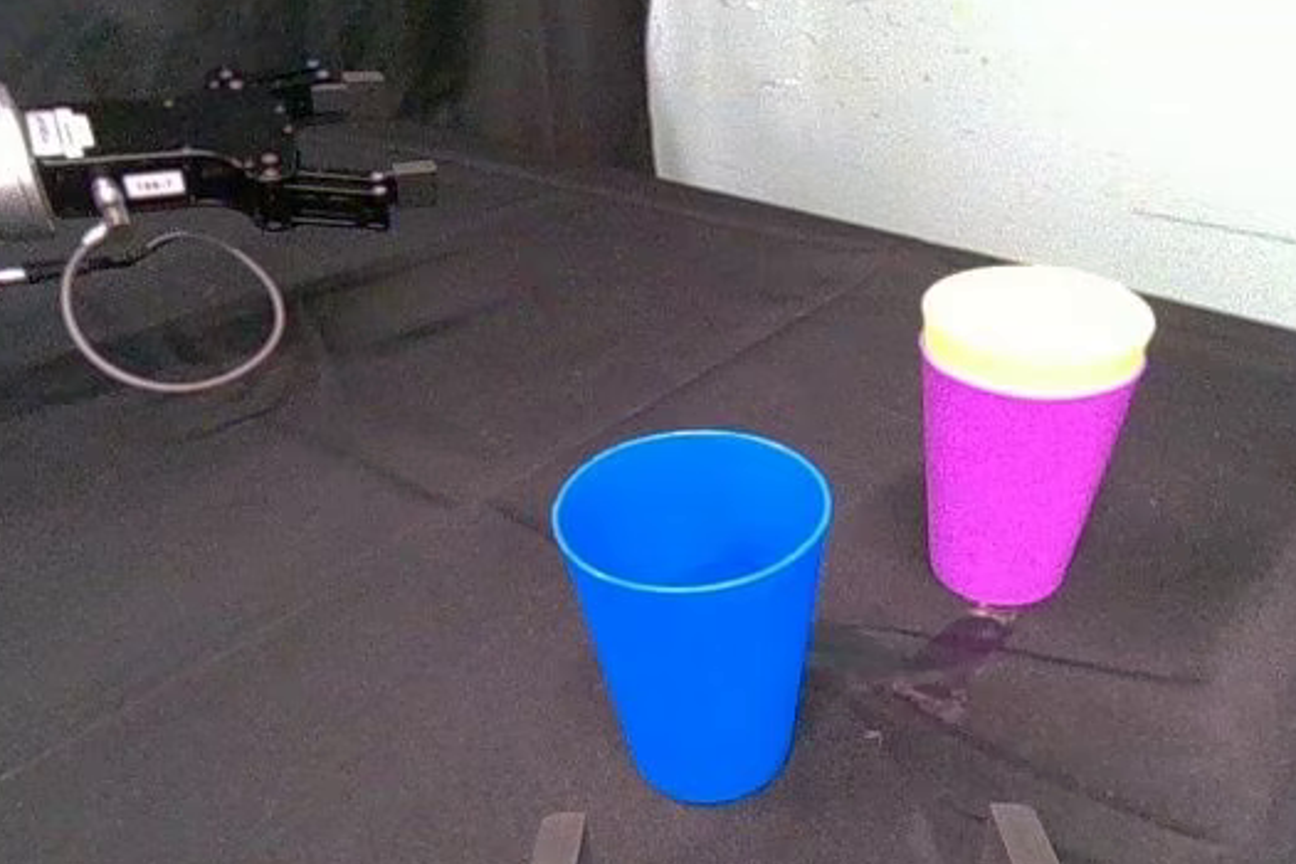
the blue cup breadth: 2 inches
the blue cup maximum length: 4 inches
